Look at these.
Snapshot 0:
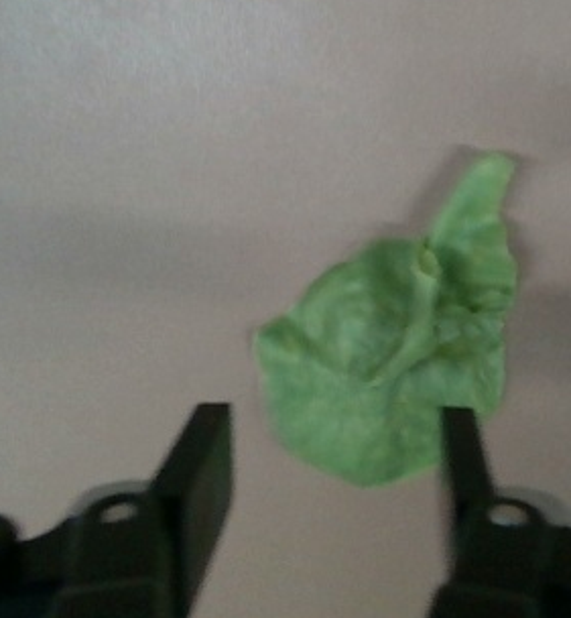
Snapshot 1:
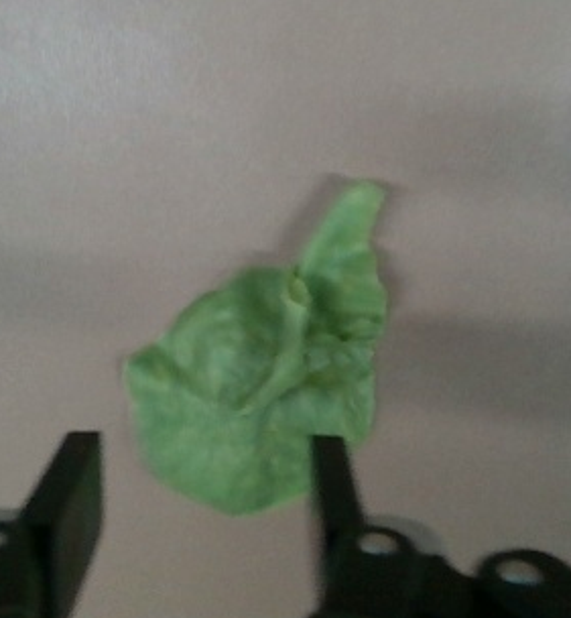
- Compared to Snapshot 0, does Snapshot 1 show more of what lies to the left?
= no
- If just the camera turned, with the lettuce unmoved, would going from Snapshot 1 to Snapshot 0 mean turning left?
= yes
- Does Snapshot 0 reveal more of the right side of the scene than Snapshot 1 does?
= no
